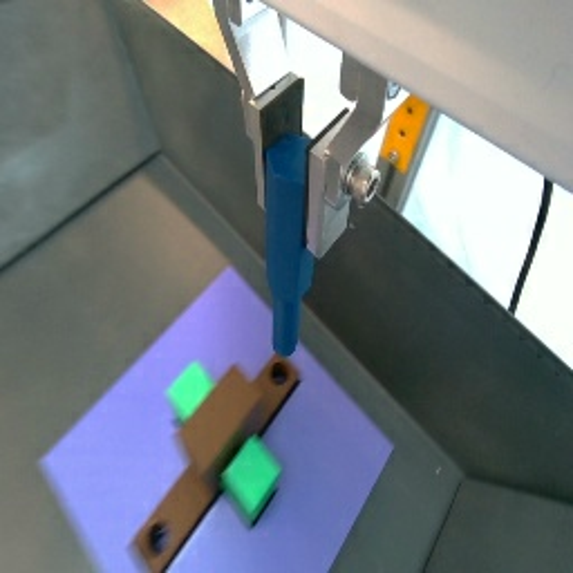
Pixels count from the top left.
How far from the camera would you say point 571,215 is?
42.3 cm
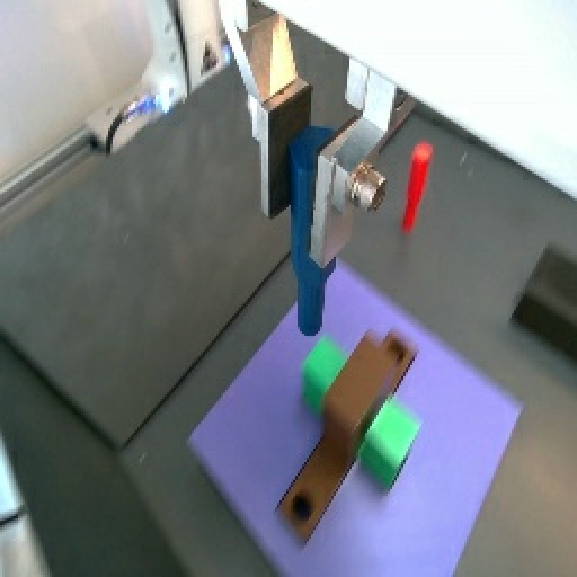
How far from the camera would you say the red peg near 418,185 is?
47.1 cm
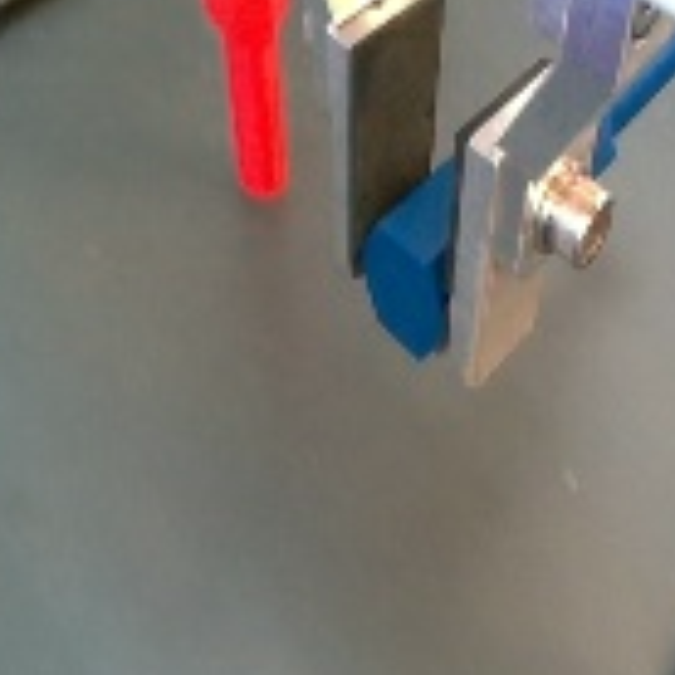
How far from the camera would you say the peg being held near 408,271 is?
15.1 cm
